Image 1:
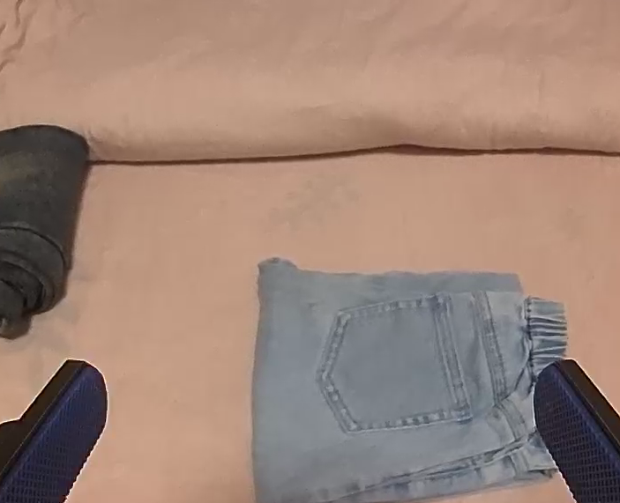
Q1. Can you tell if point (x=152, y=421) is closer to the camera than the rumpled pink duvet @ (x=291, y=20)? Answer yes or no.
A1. yes

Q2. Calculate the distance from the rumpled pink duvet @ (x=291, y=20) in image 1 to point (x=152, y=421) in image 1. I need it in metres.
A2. 0.475 m

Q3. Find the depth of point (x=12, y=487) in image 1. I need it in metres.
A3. 0.075 m

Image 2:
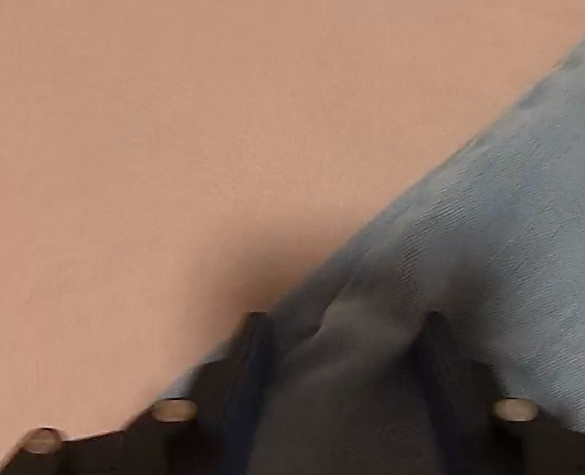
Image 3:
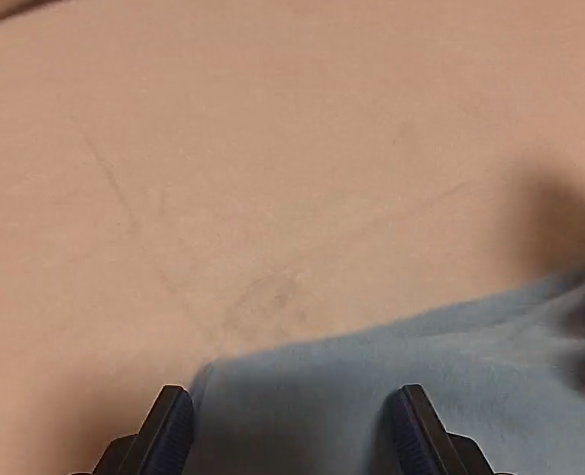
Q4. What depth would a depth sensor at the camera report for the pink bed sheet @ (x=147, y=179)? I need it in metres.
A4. 0.184 m

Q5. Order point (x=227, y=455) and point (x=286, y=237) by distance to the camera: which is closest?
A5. point (x=227, y=455)

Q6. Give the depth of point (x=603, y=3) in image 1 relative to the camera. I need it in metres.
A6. 0.633 m

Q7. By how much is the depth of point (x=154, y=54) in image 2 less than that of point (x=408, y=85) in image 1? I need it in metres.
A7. 0.346 m

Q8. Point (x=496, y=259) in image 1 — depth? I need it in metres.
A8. 0.463 m

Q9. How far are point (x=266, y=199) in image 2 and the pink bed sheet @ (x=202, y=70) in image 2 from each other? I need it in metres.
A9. 0.061 m

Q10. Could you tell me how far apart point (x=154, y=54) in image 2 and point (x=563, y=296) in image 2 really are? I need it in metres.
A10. 0.167 m

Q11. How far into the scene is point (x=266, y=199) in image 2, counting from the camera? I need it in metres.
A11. 0.134 m

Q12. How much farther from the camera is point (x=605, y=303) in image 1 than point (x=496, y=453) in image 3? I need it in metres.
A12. 0.301 m

